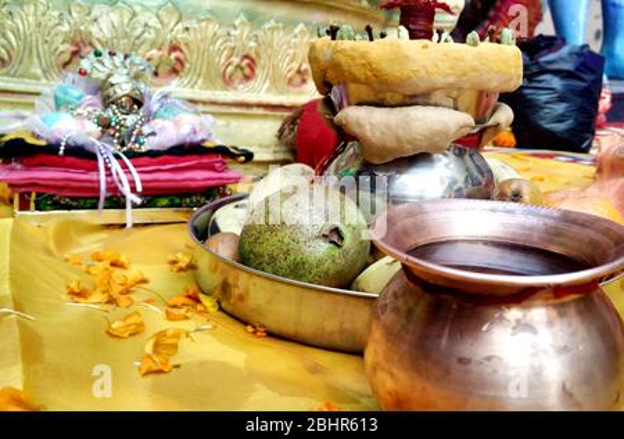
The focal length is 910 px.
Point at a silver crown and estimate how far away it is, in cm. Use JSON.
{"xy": [117, 75], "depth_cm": 95.6}
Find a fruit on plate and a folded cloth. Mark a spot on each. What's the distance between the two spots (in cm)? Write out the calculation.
Fruit on plate: pixel (307, 237), depth ≈ 64.8 cm
Folded cloth: pixel (136, 162), depth ≈ 93.4 cm
Difference in the image plane ≈ 19.1 cm
Depth difference = 93.4 − 64.8 = 28.6 cm
Straight-line distance = √(difference in the image plane² + depth difference²) = √(19.1² + 28.6²) = 34.4 cm
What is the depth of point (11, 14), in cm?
107.0
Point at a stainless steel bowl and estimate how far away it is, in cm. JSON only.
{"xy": [280, 297], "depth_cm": 63.2}
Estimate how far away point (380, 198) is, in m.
0.713
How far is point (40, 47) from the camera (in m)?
1.091
